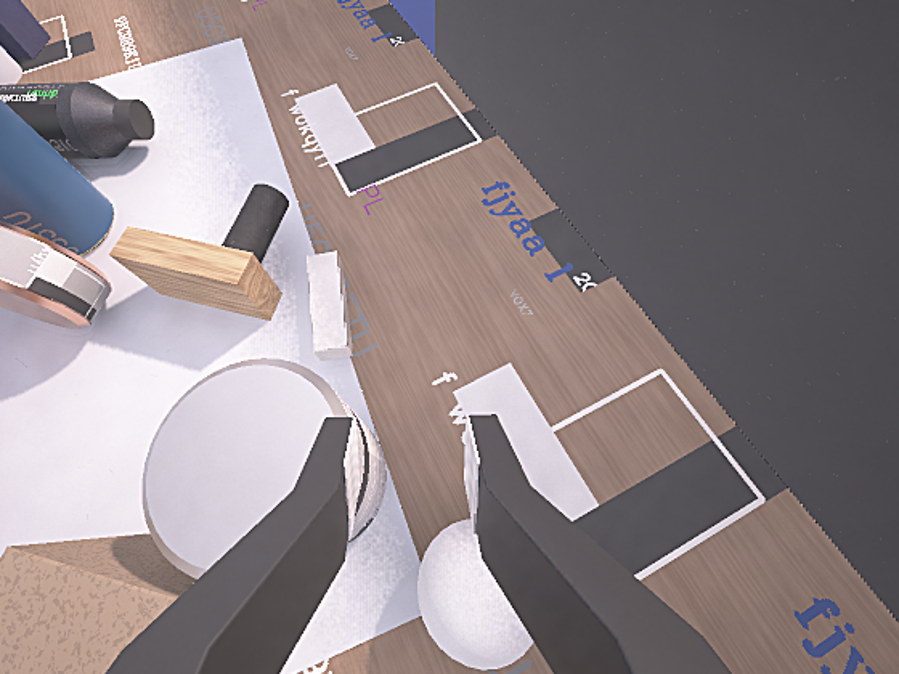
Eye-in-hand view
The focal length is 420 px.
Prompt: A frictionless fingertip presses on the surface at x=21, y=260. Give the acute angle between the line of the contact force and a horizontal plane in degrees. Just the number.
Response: 45

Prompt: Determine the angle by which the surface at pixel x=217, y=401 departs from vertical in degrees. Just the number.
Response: 90

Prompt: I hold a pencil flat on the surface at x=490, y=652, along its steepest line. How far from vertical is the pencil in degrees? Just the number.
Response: 49

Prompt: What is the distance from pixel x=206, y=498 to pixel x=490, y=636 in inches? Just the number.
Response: 4.7

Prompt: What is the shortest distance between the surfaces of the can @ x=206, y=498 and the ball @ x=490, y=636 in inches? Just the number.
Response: 1.2

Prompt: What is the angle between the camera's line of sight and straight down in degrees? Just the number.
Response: 21

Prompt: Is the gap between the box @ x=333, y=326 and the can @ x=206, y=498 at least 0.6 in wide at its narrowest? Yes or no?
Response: yes

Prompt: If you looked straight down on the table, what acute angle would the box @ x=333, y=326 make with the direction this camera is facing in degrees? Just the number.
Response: 16

